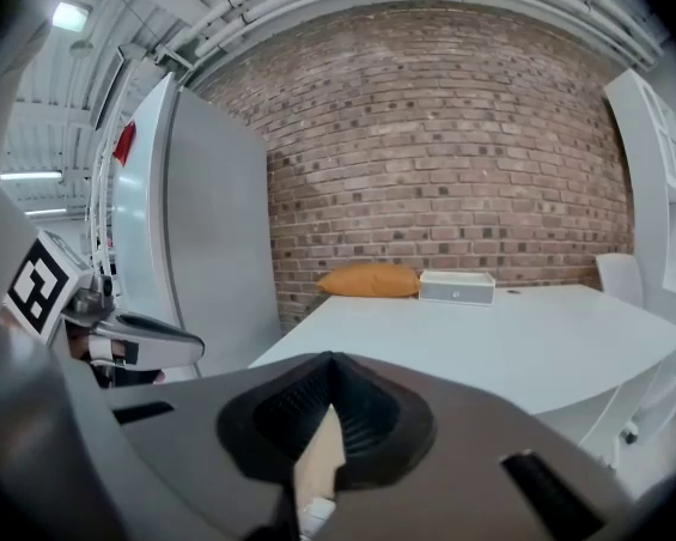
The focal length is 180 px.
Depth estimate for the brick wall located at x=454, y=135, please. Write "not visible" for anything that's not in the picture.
58.8cm.
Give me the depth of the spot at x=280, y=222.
89.0cm.
